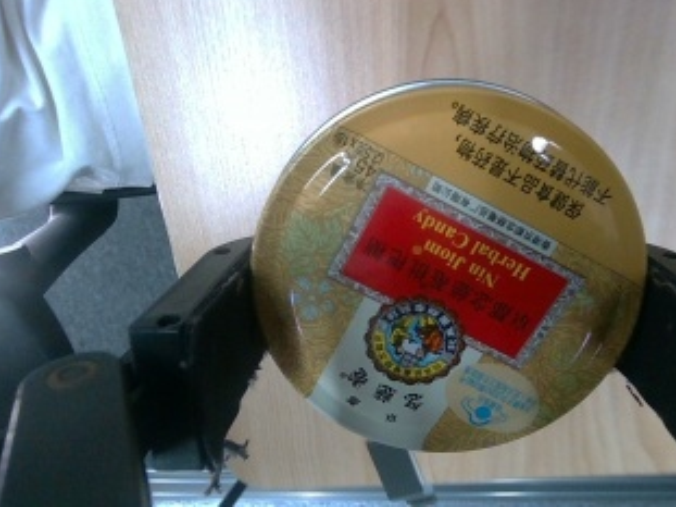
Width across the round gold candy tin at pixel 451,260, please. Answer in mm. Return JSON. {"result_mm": 65}
